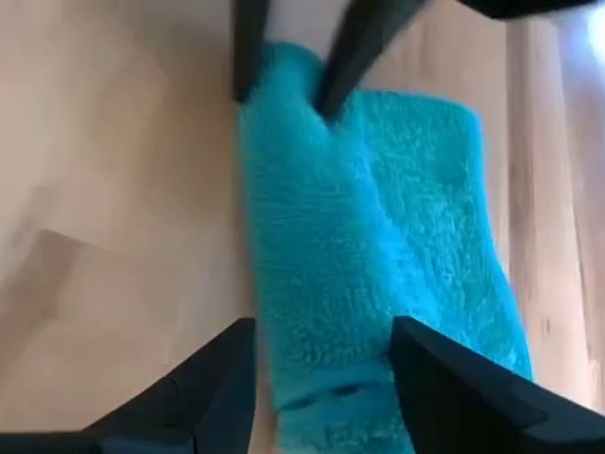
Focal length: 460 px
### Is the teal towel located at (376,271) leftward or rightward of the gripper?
For the teal towel, it's right.

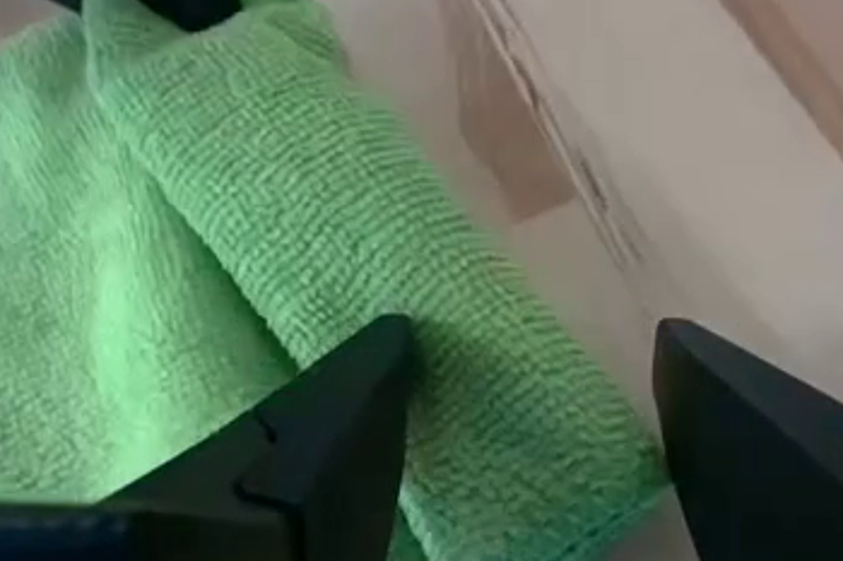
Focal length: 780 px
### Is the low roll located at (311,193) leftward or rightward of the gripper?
For the low roll located at (311,193), it's left.

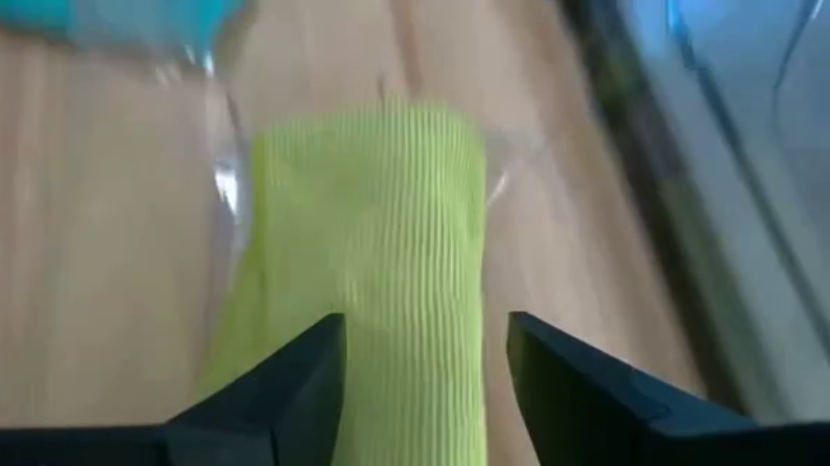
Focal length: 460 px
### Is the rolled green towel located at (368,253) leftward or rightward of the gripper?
For the rolled green towel located at (368,253), it's left.

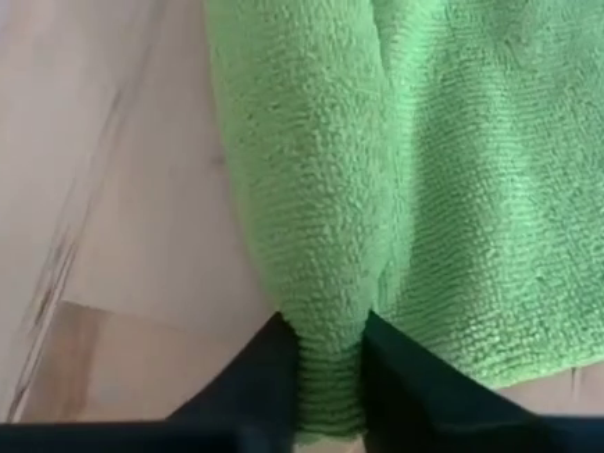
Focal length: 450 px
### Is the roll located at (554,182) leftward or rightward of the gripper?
For the roll located at (554,182), it's right.

